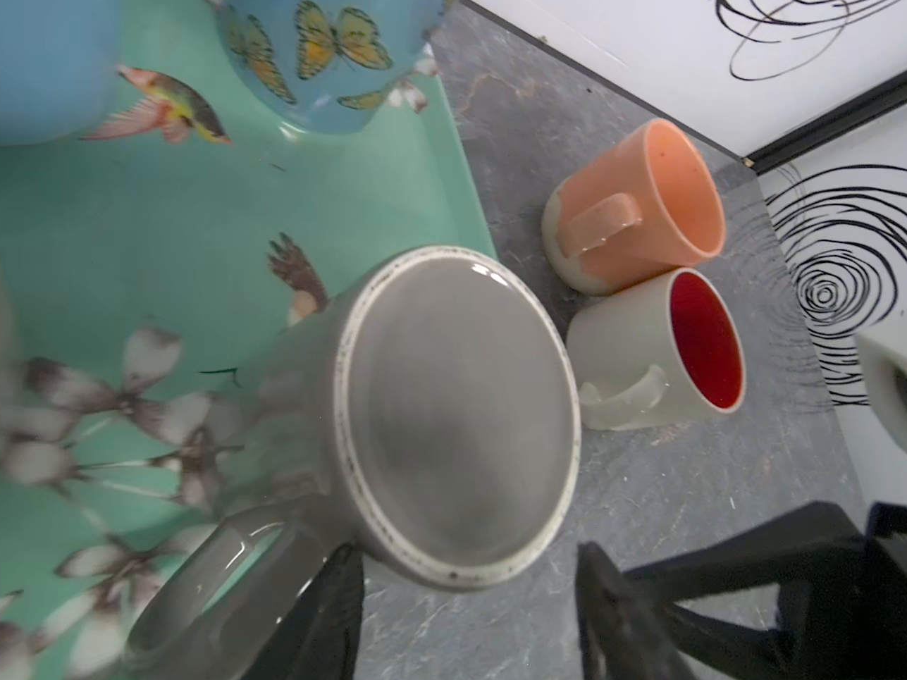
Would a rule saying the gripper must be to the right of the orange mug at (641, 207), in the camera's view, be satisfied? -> No.
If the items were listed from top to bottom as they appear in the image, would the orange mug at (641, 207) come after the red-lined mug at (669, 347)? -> No.
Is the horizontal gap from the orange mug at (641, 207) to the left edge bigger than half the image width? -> Yes.
